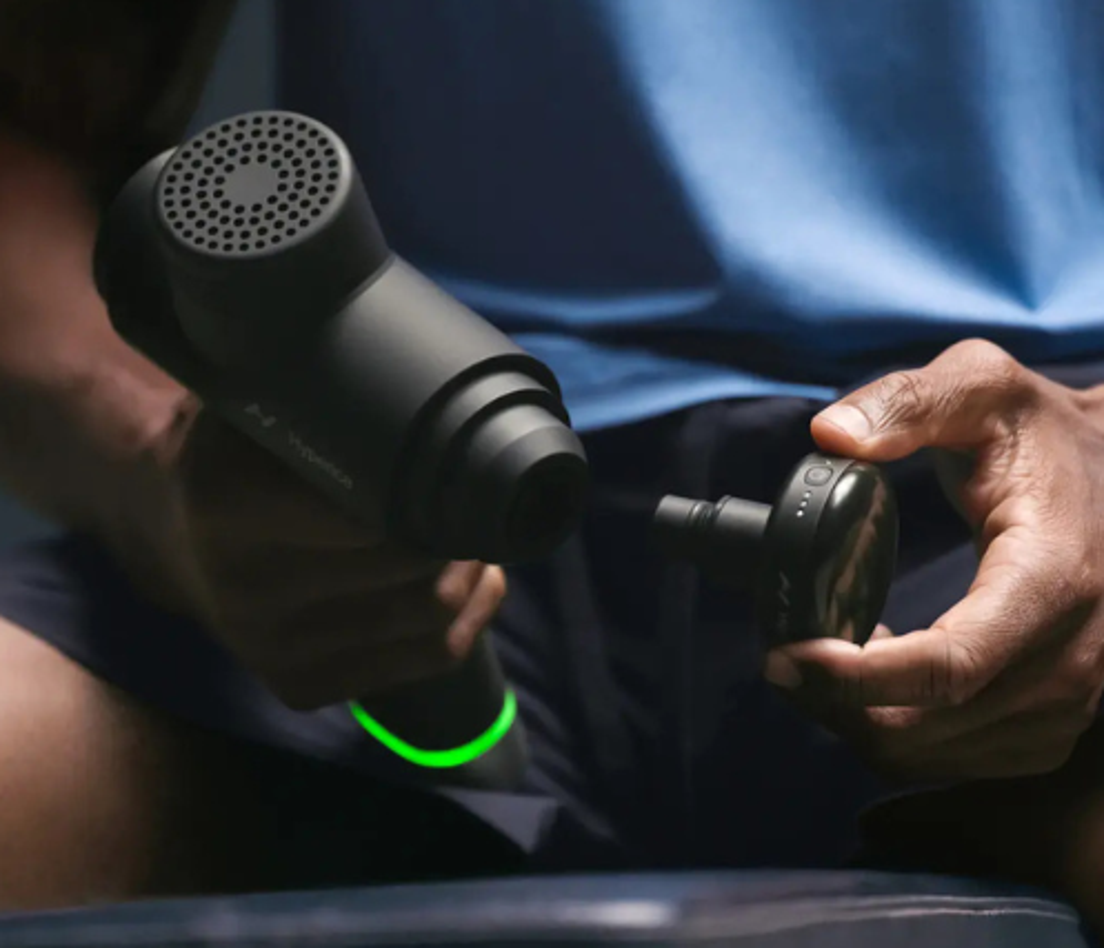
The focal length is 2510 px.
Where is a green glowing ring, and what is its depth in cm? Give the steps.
Pixel: (440, 755)
Endpoints: (372, 735), (505, 735)
Size in the image = 505 - 372 = 133 px
Physical size ~ 4.4 cm
Depth = focal length * physical size / size in the image = 2510 * 4.4 / 133 = 83.0 cm
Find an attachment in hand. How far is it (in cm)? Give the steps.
Pixel: (798, 549)
Endpoints: (656, 536), (896, 558)
Size in the image = sqrt((896 - 656)**2 + (558 - 536)**2) = 241 px
Physical size ~ 7.0 cm
Depth = focal length * physical size / size in the image = 2510 * 7.0 / 241 = 72.9 cm
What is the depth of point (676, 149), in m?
0.909
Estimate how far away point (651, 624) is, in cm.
89.5
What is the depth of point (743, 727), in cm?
88.1
